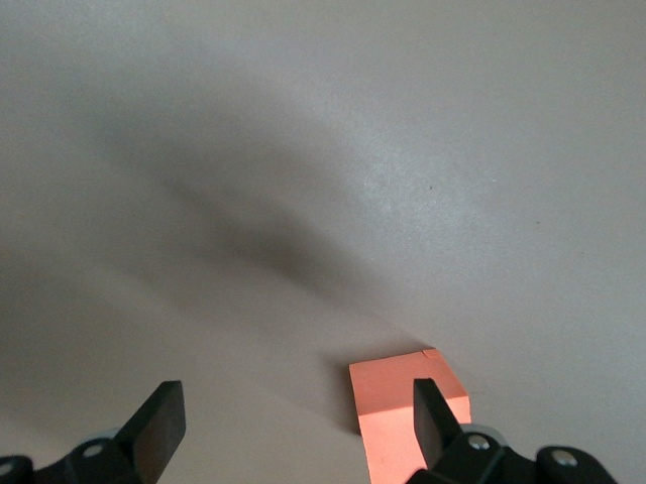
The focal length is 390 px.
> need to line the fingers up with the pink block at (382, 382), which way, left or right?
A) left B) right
B
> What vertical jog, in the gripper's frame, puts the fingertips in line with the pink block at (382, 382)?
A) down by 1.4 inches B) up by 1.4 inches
A
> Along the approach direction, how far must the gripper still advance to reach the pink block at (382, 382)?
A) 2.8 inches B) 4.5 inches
A
